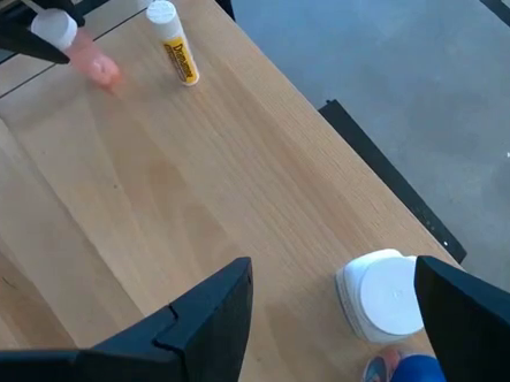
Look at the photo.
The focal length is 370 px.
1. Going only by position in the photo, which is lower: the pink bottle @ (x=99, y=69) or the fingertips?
In the photo, the fingertips appear lower than the pink bottle @ (x=99, y=69).
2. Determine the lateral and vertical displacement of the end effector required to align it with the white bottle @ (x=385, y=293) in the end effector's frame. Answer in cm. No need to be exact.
The gripper should go 3 centimeters to the right and 5 centimeters down.
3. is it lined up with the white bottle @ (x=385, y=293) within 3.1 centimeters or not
No
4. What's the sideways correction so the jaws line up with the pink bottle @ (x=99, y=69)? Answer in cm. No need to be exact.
I'd say 17 centimeters to the left.
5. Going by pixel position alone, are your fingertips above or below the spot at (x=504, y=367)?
The fingertips appear above the spot at (x=504, y=367) in the 2D image.
